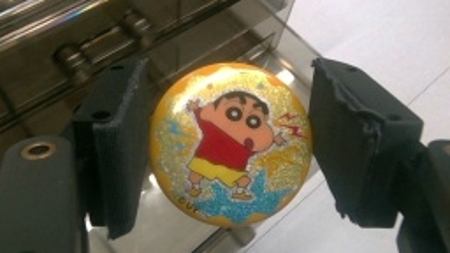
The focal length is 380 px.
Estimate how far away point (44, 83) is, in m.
0.131
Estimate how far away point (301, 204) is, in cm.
19.5
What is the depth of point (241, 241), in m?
0.166
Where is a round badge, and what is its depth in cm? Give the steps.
Location: (231, 136)
Endpoints: (230, 64), (230, 225)
Apparent span = 225 - 64 = 161 px
True span ≈ 4.0 cm
Depth = focal length × true span / apparent span = 380 × 4.0 / 161 = 9.4 cm
